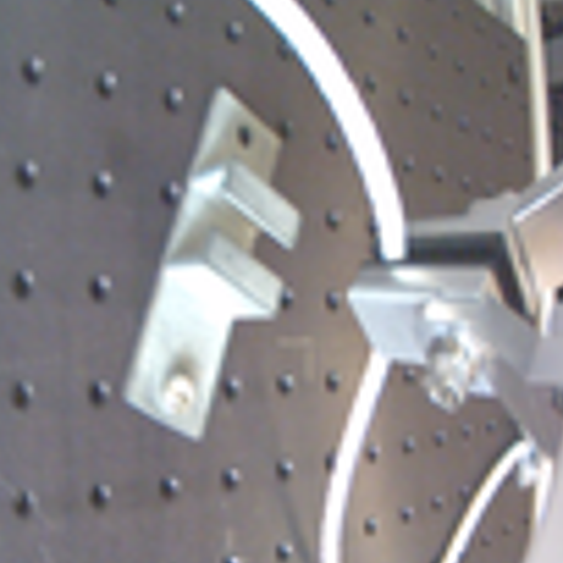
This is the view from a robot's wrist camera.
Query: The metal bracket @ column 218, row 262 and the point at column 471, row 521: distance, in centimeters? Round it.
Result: My estimate is 21 centimeters.
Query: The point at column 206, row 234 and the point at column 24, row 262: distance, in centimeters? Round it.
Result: My estimate is 6 centimeters.
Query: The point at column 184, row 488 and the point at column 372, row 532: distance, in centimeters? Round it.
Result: My estimate is 10 centimeters.
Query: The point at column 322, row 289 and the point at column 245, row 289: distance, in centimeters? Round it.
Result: My estimate is 7 centimeters.
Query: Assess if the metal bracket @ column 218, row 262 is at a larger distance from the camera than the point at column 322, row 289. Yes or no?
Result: No.
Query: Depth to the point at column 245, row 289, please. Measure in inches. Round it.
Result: It's roughly 7 inches from the lens.
